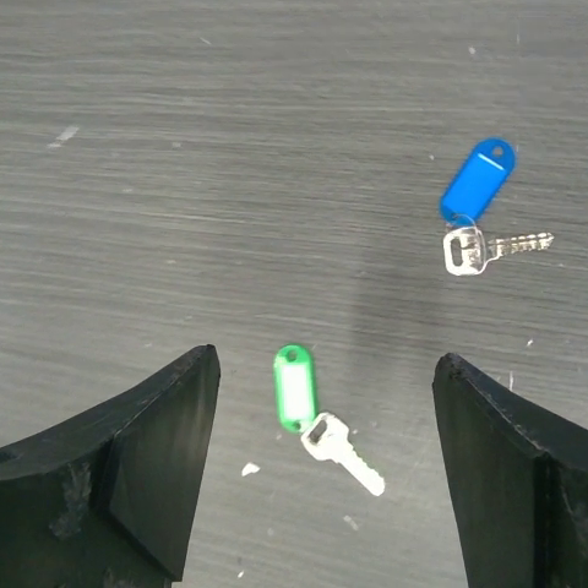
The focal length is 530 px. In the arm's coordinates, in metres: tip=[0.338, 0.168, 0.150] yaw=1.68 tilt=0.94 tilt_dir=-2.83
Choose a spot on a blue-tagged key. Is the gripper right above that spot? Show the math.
Blue-tagged key: pixel (486, 170)
Spot straight below the gripper: (398, 344)
Error right in the image ≈ 0.047 m
Error up in the image ≈ 0.088 m
Image right, in the arm's axes = (cos(yaw), sin(yaw)) = (cos(1.68), sin(1.68)) = (-0.109, 0.994)
Image up, in the arm's axes = (-sin(yaw), cos(yaw)) = (-0.994, -0.109)
Move = error right * image right + error up * image up = 0.047 * (-0.109, 0.994) + 0.088 * (-0.994, -0.109) = (-0.093, 0.037) m
Target = tip + move = (0.338, 0.168) + (-0.093, 0.037) = (0.245, 0.205) m
Distance to move = sqrt((-0.093)^2 + 0.037^2) = 0.100 m
Lined up (within 0.02 m)? 0.100 >= 0.02, so no
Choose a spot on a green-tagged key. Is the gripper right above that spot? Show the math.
Green-tagged key: pixel (295, 368)
Spot straight below the gripper: (398, 344)
Error right in the image ≈ -0.057 m
Error up in the image ≈ -0.013 m
Image right, in the arm's axes = (cos(yaw), sin(yaw)) = (cos(1.68), sin(1.68)) = (-0.109, 0.994)
Image up, in the arm's axes = (-sin(yaw), cos(yaw)) = (-0.994, -0.109)
Move = error right * image right + error up * image up = -0.057 * (-0.109, 0.994) + (-0.013) * (-0.994, -0.109) = (0.019, -0.055) m
Target = tip + move = (0.338, 0.168) + (0.019, -0.055) = (0.357, 0.113) m
Distance to move = sqrt(0.019^2 + (-0.055)^2) = 0.058 m
Lined up (within 0.02 m)? 0.058 >= 0.02, so no
